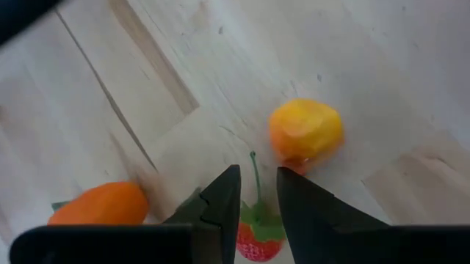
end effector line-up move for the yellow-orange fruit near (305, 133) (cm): right 1.6, then up 2.4
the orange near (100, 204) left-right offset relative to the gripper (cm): left 7.4
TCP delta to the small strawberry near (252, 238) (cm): left 0.3, then down 3.0, then back 0.8
